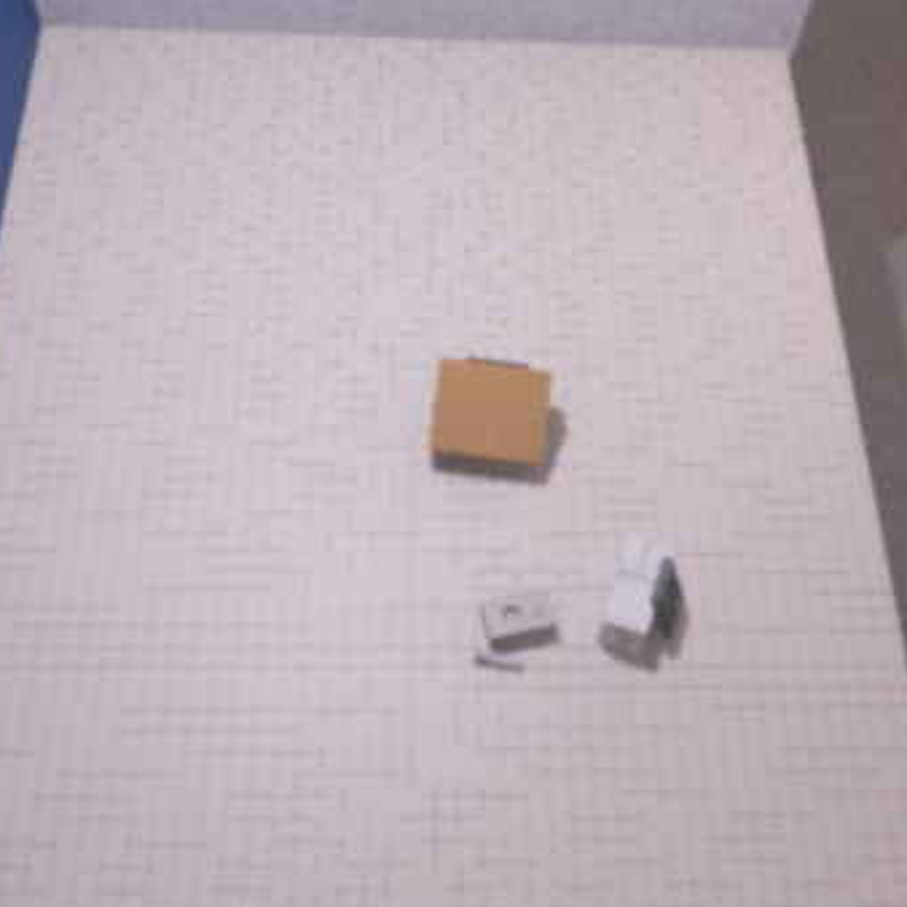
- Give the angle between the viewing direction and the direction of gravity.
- 32 deg
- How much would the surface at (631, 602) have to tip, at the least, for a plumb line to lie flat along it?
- 90 deg
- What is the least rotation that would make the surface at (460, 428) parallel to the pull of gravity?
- 55 deg
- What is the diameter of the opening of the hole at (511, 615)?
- 2 cm
